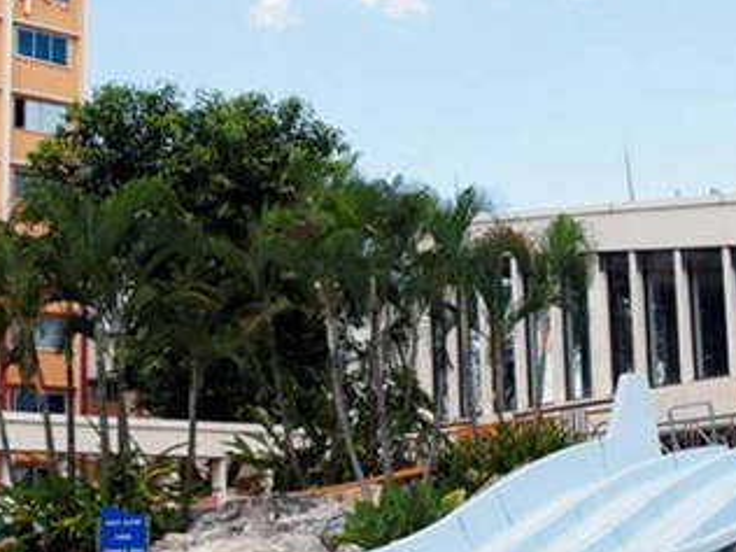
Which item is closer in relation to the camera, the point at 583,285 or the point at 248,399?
the point at 583,285

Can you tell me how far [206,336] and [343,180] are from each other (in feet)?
11.0

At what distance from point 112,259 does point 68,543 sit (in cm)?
426

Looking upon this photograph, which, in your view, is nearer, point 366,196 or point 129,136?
point 366,196

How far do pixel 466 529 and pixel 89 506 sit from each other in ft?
21.4

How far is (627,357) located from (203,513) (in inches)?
755

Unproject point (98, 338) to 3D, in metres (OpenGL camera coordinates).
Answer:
(-4.12, -0.98, -20.14)

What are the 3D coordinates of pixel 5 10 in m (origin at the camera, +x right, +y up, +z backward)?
(-11.73, 8.56, -43.74)

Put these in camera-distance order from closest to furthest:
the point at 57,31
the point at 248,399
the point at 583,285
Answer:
the point at 583,285, the point at 248,399, the point at 57,31

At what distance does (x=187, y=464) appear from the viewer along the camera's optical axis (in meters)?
21.9

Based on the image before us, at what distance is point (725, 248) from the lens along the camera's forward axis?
32.2 meters

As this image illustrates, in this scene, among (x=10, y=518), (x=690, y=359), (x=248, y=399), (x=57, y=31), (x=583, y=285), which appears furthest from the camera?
(x=57, y=31)

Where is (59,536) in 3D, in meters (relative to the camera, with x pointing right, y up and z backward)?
(-4.51, -3.81, -18.96)

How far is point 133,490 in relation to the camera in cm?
1966

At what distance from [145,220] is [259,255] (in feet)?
6.87

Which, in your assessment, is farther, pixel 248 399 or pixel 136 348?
pixel 248 399

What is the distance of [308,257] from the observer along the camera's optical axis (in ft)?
65.1

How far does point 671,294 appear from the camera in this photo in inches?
1420

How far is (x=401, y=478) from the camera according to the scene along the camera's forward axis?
21122 millimetres

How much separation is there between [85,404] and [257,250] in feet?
51.9

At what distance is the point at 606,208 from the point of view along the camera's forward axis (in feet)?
110

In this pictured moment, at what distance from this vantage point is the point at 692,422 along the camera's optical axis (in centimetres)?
2233

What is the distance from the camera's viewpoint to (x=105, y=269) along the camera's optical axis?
770 inches
